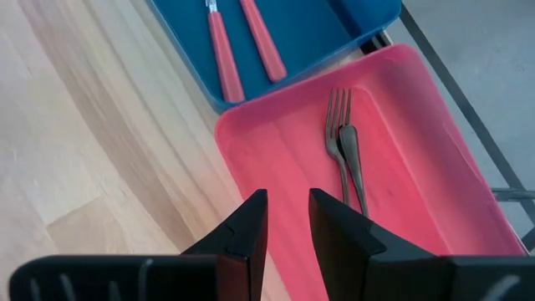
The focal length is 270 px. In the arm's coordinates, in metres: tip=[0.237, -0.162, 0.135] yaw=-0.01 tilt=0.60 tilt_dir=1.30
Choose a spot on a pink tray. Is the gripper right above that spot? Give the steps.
Pink tray: at (276, 159)
Going straight down, the gripper lands at: (249, 206)
Gap right in the picture ~ 0.025 m
Gap up in the picture ~ 0.045 m
Picture right, in the arm's axes = (cos(yaw), sin(yaw)) = (cos(-0.01), sin(-0.01)) = (1.000, -0.010)
Picture up, in the arm's axes = (-sin(yaw), cos(yaw)) = (0.010, 1.000)
Move = gap right * picture right + gap up * picture up = 0.025 * (1.000, -0.010) + 0.045 * (0.010, 1.000) = (0.025, 0.045) m
New position = tip + move = (0.237, -0.162) + (0.025, 0.045) = (0.262, -0.117) m
Distance to move = sqrt(0.025**2 + 0.045**2) = 0.051 m
Lined up (within 0.02 m)? 0.051 >= 0.02, so no
